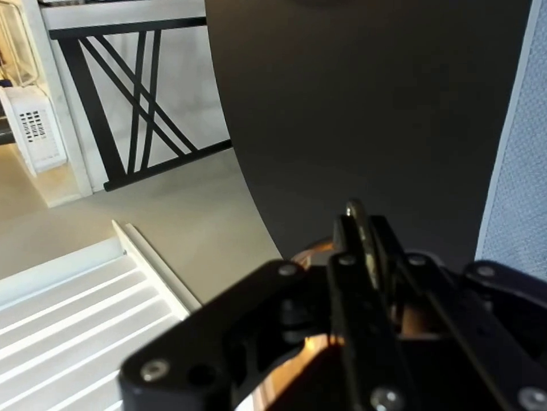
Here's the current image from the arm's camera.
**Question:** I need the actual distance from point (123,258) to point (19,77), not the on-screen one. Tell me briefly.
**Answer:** Point (19,77) lies at a distance from point (123,258) of about 0.80 metres.

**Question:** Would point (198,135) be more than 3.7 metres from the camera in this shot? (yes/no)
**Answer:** No

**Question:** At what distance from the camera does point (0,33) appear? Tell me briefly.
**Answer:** Along the camera's viewing axis, point (0,33) is 1.56 metres out.

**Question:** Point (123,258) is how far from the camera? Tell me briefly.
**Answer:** Seen from the camera, point (123,258) lies at a depth of 1.28 metres.

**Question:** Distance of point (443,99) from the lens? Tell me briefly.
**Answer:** The depth of point (443,99) is 0.42 metres.

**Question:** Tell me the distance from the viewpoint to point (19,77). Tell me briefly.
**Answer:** Relative to the camera, point (19,77) sits at a depth of 1.53 metres.

